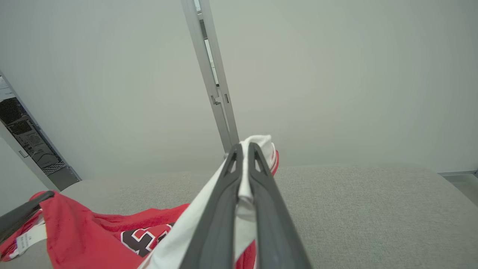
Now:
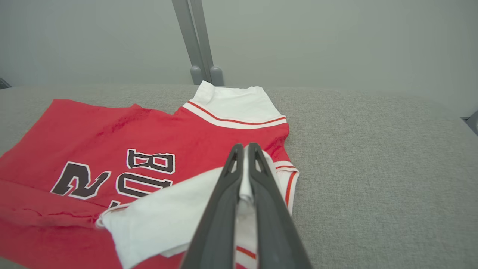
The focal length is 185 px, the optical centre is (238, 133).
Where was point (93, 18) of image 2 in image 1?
[157, 126]
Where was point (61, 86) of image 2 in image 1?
[139, 176]
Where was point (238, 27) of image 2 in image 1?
[258, 125]
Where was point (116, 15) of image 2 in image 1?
[173, 124]
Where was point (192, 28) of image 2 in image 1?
[226, 128]
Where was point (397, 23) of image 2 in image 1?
[374, 110]
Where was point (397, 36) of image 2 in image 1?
[379, 118]
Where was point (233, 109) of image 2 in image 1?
hidden
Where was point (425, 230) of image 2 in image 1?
[412, 259]
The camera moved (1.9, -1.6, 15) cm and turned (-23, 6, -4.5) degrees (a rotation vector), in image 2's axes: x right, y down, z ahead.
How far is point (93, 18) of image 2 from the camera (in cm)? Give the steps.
In image 1: (157, 126)
Lens distortion: too large to triangulate
Depth by eye ≈ 52.9 cm
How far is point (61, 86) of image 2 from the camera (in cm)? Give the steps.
In image 1: (139, 176)
Lens distortion: too large to triangulate
Depth by eye ≈ 38.0 cm
